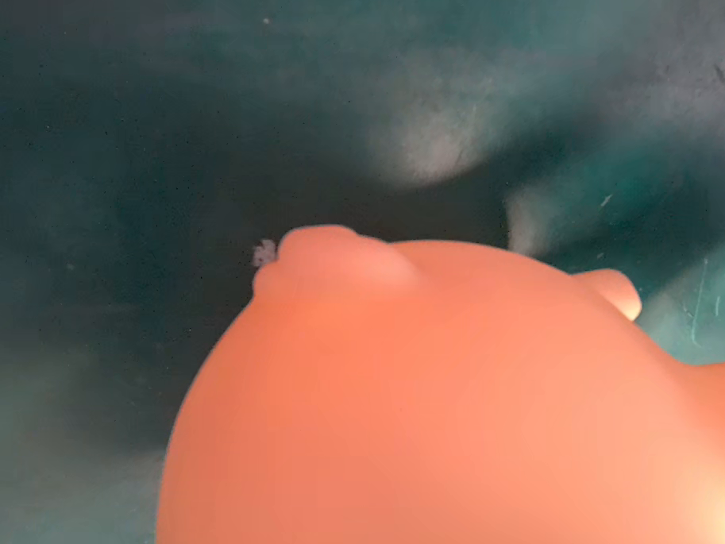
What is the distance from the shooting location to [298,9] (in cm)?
11.6

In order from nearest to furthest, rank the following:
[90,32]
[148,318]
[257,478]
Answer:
[257,478], [90,32], [148,318]

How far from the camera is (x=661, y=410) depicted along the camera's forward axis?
0.079 meters

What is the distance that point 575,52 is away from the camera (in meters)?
0.134

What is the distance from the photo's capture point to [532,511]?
7.3 centimetres

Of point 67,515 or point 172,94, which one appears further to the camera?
point 67,515

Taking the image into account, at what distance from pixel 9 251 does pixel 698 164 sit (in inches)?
7.32

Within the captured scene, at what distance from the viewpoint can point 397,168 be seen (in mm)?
135

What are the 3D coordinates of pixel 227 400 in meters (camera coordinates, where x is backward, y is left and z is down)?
(-0.088, 0.020, 0.019)

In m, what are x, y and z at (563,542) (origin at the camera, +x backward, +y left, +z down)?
(-0.072, -0.029, 0.036)

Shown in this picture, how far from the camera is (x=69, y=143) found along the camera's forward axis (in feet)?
0.382

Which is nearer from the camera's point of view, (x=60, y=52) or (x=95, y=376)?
(x=60, y=52)

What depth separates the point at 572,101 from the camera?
139mm

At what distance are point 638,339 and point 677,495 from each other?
24mm

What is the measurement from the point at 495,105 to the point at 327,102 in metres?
0.044

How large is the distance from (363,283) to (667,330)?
0.486ft

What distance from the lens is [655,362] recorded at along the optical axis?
0.085 meters

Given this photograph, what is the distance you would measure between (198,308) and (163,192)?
2.7 centimetres

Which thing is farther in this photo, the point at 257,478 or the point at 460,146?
the point at 460,146

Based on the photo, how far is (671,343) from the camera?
7.27 inches

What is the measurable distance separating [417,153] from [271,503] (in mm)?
85

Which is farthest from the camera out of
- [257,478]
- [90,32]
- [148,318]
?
[148,318]

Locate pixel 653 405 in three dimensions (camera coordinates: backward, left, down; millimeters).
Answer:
(-79, -46, 20)
